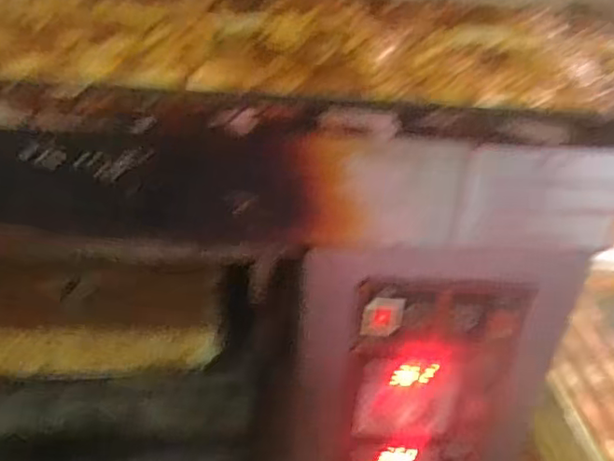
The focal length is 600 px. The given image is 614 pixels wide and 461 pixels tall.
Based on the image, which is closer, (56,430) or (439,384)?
(439,384)

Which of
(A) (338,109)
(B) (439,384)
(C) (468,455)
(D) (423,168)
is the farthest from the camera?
(C) (468,455)

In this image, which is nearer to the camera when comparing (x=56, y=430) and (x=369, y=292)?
(x=369, y=292)

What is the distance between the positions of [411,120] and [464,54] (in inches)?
6.44

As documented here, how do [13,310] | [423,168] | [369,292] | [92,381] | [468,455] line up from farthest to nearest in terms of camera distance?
[13,310]
[92,381]
[468,455]
[369,292]
[423,168]

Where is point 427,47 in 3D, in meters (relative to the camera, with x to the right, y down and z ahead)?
(0.093, -0.137, 0.460)

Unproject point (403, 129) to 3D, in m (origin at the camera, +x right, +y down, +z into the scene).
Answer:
(0.054, -0.055, 0.333)

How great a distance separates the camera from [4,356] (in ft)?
2.307

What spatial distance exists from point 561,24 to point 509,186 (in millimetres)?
231

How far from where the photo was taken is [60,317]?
803 mm

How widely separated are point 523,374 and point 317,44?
0.344 m

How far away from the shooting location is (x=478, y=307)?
496mm

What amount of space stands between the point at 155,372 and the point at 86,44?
0.411 metres

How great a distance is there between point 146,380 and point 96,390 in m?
0.055

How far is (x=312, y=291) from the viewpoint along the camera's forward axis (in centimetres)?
48.8

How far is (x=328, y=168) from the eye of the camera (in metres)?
0.414

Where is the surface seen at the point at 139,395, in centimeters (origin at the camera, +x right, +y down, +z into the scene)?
(-18.8, 18.9, 68.6)

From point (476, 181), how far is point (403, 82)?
9.6 centimetres

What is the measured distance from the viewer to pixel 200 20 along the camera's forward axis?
18.81 inches

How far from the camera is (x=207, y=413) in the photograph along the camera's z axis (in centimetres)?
66.8

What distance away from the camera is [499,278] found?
1.567 feet

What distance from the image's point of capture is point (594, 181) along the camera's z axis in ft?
1.424

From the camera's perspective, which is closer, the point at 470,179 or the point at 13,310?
the point at 470,179
